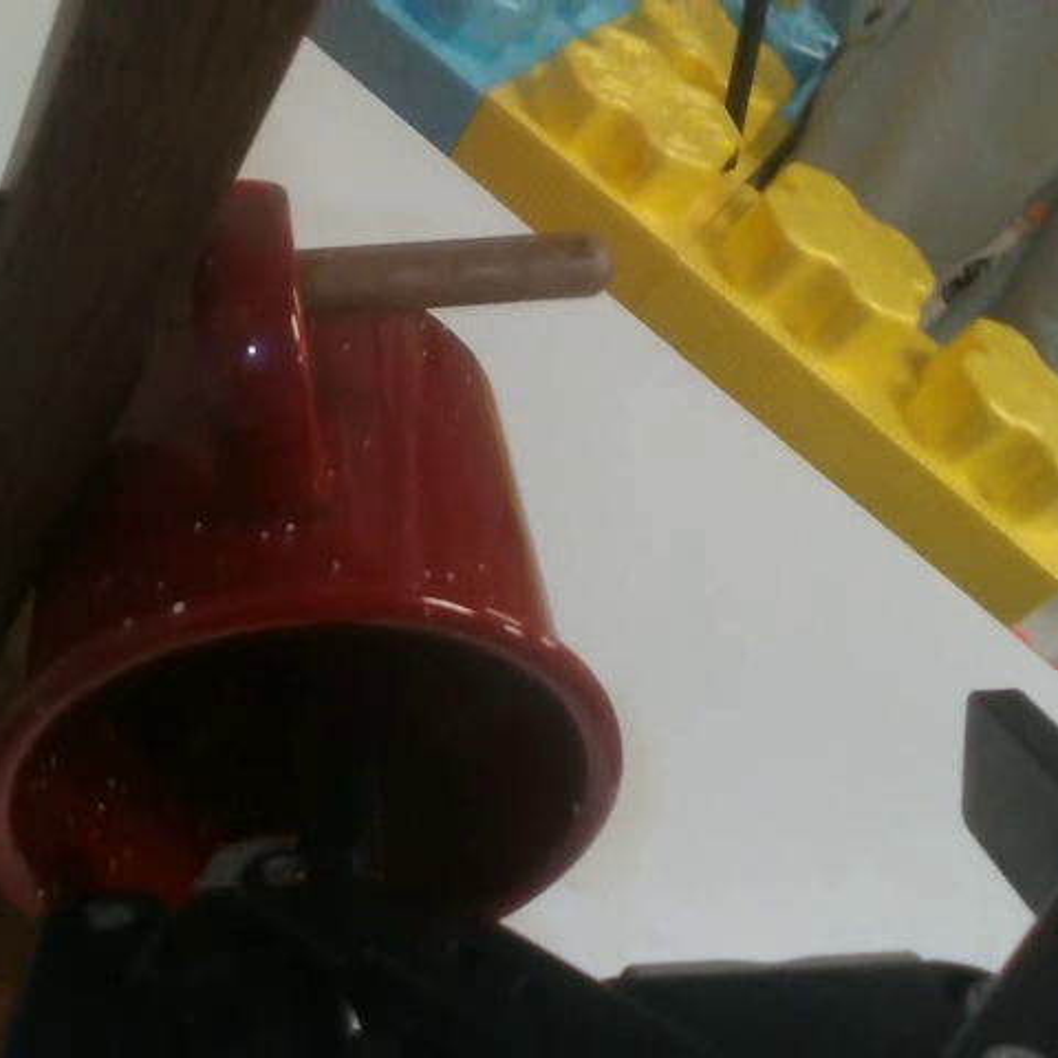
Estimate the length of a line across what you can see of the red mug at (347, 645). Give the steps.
Actual size ≈ 9.3 cm
Edge pixels: (80, 513), (617, 779)
Size in the image = √((617 − 80)² + (779 − 513)²) = 599 px
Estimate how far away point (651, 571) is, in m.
0.438
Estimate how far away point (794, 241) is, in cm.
78.1
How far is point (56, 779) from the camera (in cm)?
22.2
